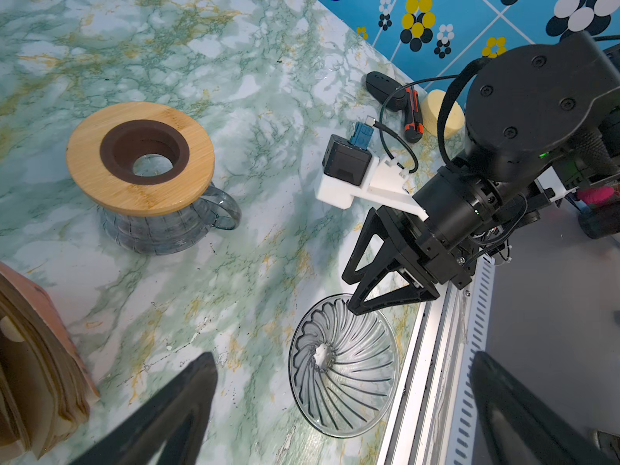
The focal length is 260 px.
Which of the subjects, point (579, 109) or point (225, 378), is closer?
point (579, 109)

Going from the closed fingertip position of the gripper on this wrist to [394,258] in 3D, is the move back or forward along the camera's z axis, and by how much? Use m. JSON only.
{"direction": "forward", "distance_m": 0.101}

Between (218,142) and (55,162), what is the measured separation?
16.4 centimetres

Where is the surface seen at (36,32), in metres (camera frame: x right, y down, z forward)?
(-0.333, -0.230, 0.351)

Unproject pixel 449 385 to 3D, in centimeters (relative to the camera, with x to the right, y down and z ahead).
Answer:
(19.4, 19.6, 35.1)

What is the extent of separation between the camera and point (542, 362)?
406 millimetres

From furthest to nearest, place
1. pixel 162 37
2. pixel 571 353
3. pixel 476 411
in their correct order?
pixel 571 353
pixel 162 37
pixel 476 411

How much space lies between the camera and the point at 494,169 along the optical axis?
0.157m

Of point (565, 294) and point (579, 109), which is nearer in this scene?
point (579, 109)

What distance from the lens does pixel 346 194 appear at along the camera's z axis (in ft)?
0.647

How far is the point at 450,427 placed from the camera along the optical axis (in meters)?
0.333

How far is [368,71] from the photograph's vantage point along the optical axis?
0.529 metres

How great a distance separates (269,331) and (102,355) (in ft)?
0.489

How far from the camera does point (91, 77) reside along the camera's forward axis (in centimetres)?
35.3

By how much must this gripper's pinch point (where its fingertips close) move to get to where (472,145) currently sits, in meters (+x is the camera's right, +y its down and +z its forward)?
(0.093, -0.097, 0.056)

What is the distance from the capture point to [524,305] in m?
0.436

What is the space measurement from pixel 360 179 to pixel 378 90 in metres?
0.395

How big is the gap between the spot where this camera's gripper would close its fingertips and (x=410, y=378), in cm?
30.5

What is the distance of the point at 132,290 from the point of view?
0.293 metres

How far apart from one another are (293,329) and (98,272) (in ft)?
0.676

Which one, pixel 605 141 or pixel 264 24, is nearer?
pixel 605 141

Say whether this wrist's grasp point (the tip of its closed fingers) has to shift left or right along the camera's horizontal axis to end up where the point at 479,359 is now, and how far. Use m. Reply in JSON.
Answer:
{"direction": "right", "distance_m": 0.048}

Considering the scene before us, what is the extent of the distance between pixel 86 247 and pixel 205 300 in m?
0.124

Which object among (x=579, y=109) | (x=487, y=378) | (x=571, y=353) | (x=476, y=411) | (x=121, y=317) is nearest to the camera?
(x=487, y=378)

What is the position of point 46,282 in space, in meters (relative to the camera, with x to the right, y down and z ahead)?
(-0.239, 0.041, 0.277)

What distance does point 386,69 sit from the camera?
550mm

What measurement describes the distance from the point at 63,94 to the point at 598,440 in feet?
2.900
